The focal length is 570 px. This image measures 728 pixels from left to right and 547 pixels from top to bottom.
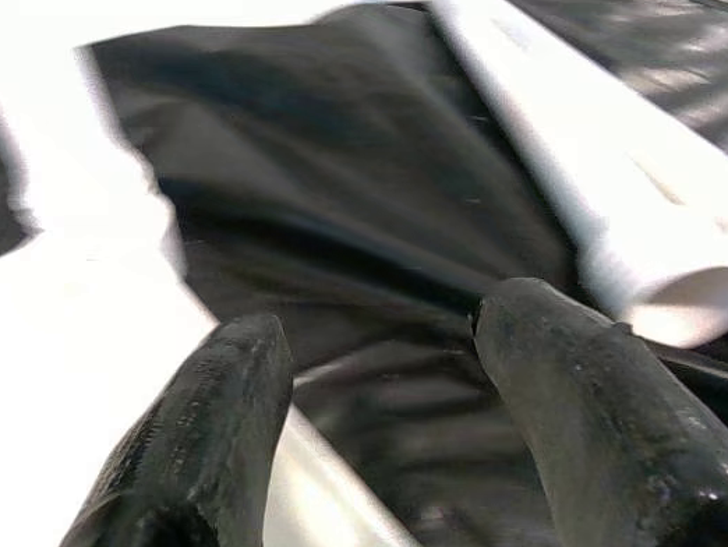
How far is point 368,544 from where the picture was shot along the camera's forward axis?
139 mm

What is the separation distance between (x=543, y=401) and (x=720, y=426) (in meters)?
0.024

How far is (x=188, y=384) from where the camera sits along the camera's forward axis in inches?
2.83

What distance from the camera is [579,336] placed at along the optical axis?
76 mm

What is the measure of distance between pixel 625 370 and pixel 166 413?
54 millimetres

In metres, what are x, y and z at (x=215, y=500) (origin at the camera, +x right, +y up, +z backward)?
(-0.016, -0.024, -0.060)

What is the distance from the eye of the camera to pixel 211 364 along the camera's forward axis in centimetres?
7.6

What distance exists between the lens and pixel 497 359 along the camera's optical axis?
0.100 m

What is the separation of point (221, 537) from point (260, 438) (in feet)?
0.052

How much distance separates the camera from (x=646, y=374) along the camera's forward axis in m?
0.067

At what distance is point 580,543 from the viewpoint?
72mm

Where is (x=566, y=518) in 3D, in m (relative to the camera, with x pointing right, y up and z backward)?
(0.026, -0.032, -0.075)

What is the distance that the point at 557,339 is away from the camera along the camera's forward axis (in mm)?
78

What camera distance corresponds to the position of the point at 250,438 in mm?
71

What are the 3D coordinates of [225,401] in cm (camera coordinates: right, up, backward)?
(-1.7, -1.6, -6.9)
